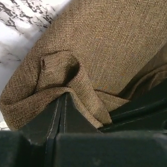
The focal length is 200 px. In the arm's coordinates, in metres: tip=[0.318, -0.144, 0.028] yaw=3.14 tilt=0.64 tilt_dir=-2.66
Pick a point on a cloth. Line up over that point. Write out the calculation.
Cloth: at (137, 22)
Going straight down, the gripper lands at: (55, 88)
Error right in the picture ≈ 0.062 m
Error up in the picture ≈ 0.045 m
Picture right, in the arm's axes = (cos(yaw), sin(yaw)) = (cos(3.14), sin(3.14)) = (-1.000, 0.002)
Picture up, in the arm's axes = (-sin(yaw), cos(yaw)) = (-0.002, -1.000)
Move = error right * picture right + error up * picture up = 0.062 * (-1.000, 0.002) + 0.045 * (-0.002, -1.000) = (-0.062, -0.045) m
Goal = tip + move = (0.318, -0.144) + (-0.062, -0.045) = (0.256, -0.189) m
Length of the move = sqrt((-0.062)^2 + (-0.045)^2) = 0.077 m
Lined up before the move (within 0.02 m)? 0.077 >= 0.02, so no
